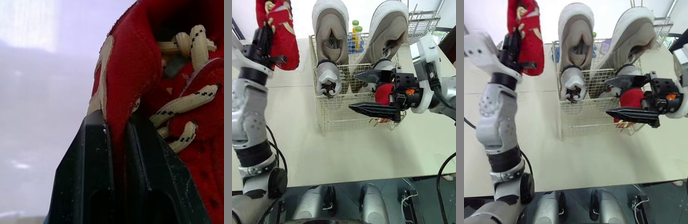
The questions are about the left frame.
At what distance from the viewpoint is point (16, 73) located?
714mm

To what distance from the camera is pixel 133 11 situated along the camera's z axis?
3.63 inches

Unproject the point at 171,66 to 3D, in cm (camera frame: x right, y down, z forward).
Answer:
(2.4, -1.9, 10.1)

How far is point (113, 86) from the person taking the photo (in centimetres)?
8.4

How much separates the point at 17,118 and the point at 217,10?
716 mm

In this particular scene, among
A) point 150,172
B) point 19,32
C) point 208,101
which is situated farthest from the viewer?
point 19,32

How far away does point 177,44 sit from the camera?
100 millimetres

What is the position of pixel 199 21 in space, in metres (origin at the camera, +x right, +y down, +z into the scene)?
(0.037, -0.038, 0.103)

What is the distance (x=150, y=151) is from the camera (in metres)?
0.069

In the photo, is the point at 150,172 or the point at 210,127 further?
the point at 210,127

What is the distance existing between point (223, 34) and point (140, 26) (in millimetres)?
39

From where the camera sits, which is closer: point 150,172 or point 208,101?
point 150,172

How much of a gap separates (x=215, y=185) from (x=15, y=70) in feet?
2.352

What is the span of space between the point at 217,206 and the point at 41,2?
77.6 centimetres

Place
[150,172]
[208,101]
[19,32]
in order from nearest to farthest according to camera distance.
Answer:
[150,172] → [208,101] → [19,32]

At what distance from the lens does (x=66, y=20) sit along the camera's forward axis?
755 millimetres

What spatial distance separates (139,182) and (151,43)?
0.048 meters

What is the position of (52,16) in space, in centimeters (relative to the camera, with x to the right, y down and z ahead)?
(-18.9, -30.2, 73.8)

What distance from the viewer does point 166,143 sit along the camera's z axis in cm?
7.4

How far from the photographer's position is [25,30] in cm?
71.0

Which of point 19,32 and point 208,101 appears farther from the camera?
point 19,32

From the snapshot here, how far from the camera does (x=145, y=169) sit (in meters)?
0.064

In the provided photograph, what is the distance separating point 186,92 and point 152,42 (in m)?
0.023
